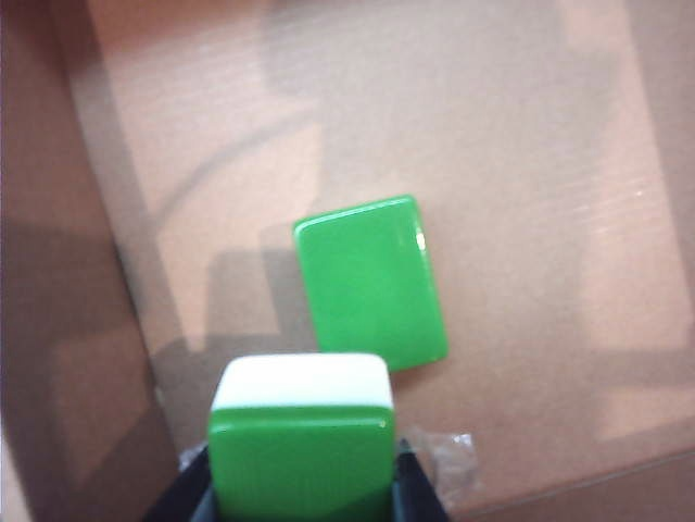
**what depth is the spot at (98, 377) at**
0.117 m

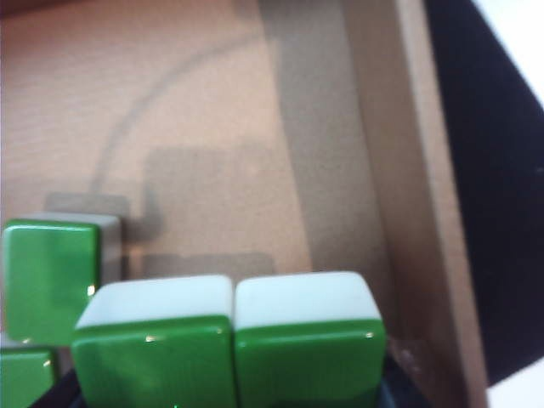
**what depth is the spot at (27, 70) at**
0.145 m

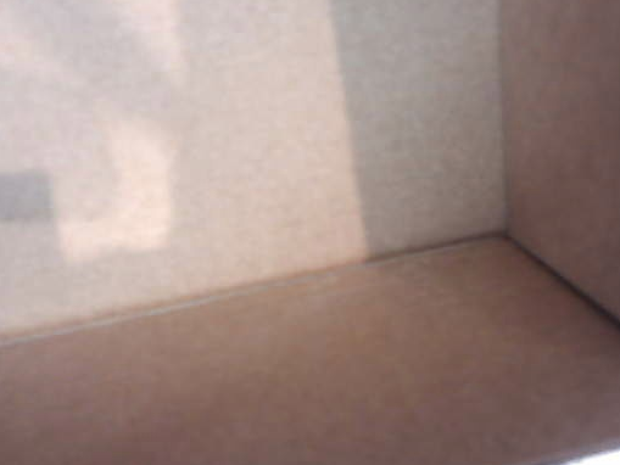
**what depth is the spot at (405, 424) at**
0.069 m

